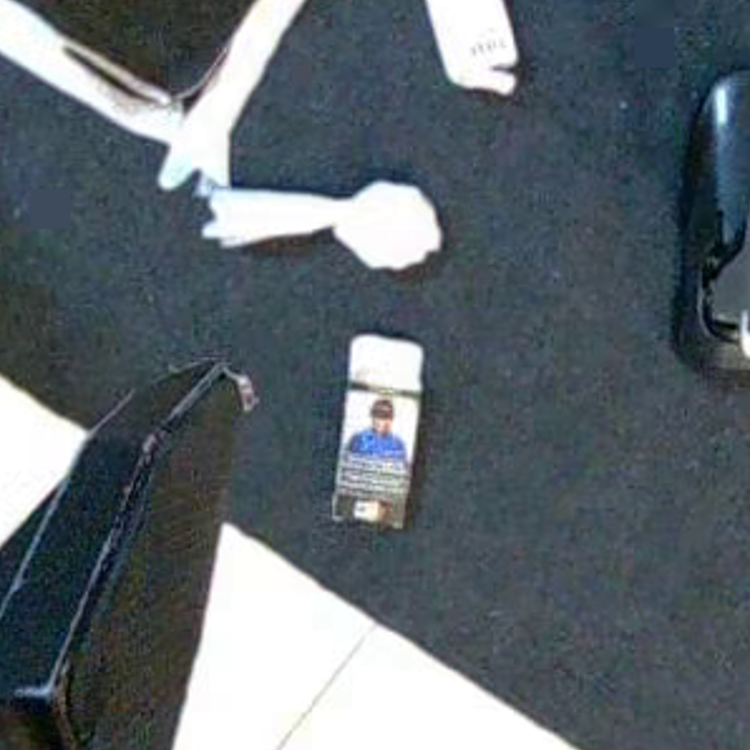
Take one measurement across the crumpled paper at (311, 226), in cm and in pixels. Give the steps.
Physical span ≈ 14.5 cm
Edge pixels: (205, 226), (439, 226)
Span in pixels = 439 - 205 = 234 px
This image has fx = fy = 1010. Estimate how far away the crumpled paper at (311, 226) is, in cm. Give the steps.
Depth = focal length * physical span / span in pixels = 1010 * 14.5 / 234 = 62.6 cm
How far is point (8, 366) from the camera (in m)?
0.66
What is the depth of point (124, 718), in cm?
7.4
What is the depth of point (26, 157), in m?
0.63
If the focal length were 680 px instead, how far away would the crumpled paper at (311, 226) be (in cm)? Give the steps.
Depth = focal length * physical span / span in pixels = 680 * 14.5 / 234 = 42.1 cm
